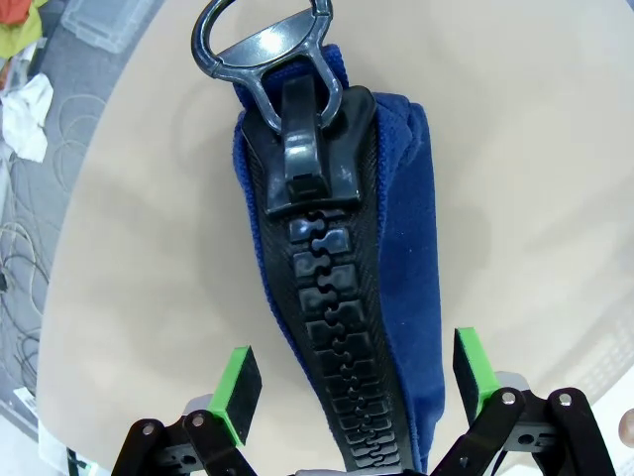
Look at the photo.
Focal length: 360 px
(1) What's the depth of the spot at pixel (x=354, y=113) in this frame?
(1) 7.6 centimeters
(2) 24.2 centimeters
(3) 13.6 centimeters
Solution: (1)
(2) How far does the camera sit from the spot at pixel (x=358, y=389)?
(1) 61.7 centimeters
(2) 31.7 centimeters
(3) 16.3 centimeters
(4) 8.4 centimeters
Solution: (4)
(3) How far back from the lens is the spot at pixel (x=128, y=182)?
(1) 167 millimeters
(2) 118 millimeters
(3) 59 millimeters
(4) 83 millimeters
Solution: (1)
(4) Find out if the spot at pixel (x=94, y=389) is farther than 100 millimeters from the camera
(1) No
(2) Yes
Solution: (2)
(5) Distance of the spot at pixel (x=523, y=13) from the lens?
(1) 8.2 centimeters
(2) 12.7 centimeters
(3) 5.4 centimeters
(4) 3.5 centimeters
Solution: (2)
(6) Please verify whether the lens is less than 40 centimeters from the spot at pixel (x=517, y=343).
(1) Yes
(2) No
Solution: (1)
